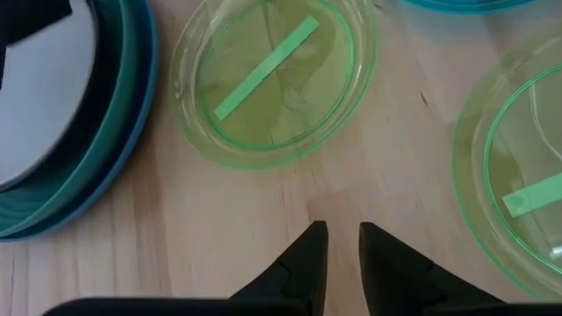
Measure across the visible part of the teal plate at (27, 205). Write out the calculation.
True span ≈ 17.3 cm
Edge pixels: (25, 227), (133, 19)
Apparent span = √((133 - 25)² + (227 - 19)²) = 234 px
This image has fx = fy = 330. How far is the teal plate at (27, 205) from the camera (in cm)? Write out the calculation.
Distance from the camera = focal length · true span / apparent span = 330 · 17.3 / 234 = 24.4 cm
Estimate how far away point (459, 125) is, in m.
0.18
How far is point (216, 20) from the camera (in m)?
0.26
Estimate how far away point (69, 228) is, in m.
0.26
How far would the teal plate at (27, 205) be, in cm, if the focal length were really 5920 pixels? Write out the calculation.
Distance from the camera = focal length · true span / apparent span = 5920 · 17.3 / 234 = 437.7 cm
